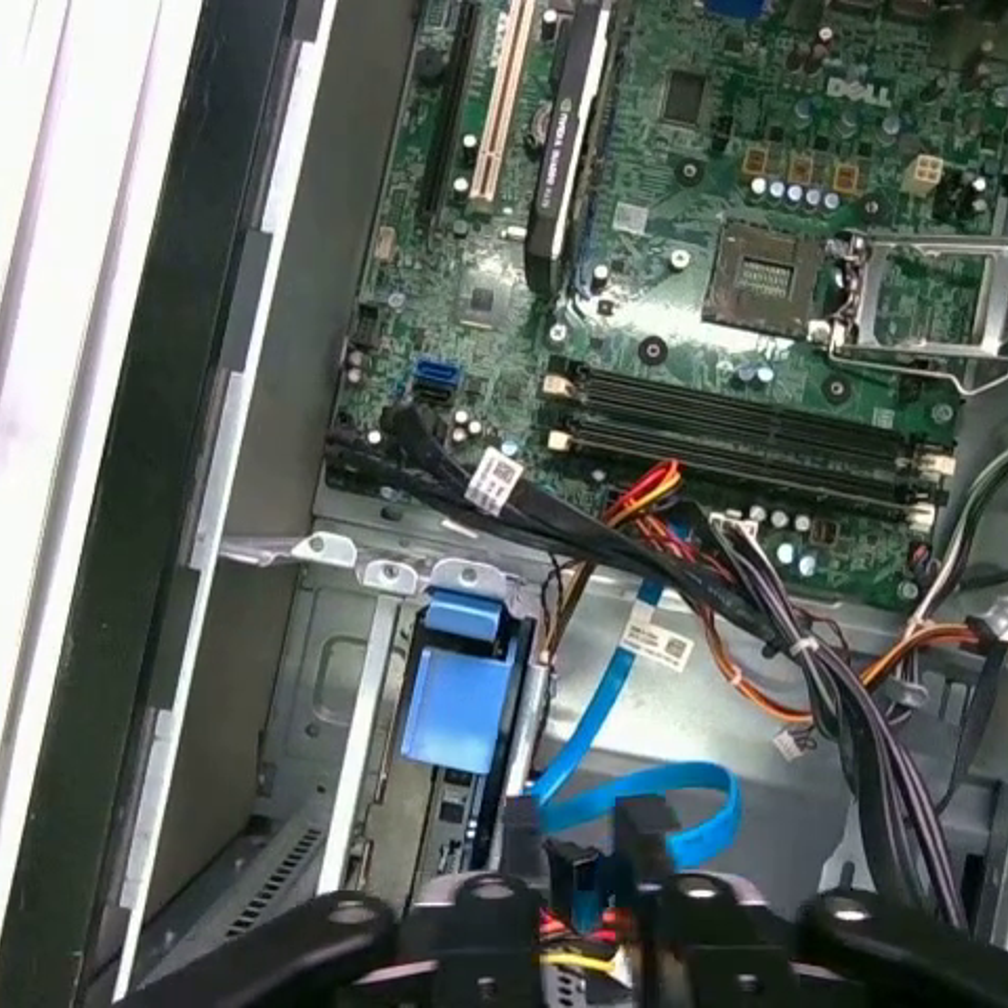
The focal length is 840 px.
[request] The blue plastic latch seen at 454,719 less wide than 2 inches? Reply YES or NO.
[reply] YES
